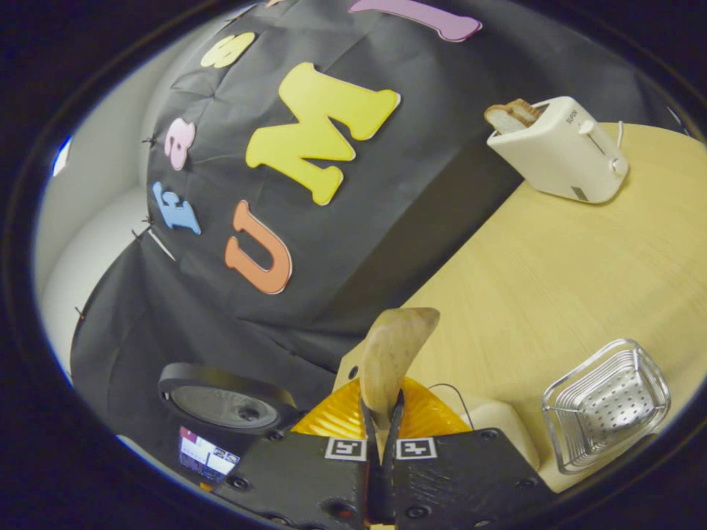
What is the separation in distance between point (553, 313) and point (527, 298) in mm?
64

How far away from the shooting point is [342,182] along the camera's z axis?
0.554 meters

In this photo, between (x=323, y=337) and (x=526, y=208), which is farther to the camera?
(x=323, y=337)

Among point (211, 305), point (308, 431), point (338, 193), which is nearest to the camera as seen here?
point (308, 431)

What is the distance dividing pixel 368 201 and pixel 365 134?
0.602 ft

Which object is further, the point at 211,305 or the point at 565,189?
the point at 211,305

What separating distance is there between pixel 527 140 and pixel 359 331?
84.7cm

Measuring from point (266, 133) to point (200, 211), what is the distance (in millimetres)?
477

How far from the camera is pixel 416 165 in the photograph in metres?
0.476

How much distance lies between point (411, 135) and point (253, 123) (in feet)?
1.342

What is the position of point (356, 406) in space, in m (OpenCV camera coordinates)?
(0.000, 0.075, 0.097)

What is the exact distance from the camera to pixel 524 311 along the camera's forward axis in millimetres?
291

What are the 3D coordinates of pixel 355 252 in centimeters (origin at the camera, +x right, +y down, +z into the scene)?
(0.5, -4.1, 65.9)

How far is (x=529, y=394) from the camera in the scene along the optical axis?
0.630ft

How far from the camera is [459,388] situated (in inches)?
12.10

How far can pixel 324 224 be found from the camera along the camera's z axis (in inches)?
25.26

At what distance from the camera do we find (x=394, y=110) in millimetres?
402

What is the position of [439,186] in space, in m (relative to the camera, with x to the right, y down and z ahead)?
(0.185, -0.202, 0.492)

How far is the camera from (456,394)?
0.986ft

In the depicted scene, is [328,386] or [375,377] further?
[328,386]

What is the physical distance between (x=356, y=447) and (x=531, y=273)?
15.58 inches

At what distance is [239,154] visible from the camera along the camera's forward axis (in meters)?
0.578

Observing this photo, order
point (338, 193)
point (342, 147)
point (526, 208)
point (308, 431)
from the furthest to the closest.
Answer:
point (338, 193) > point (342, 147) > point (526, 208) > point (308, 431)
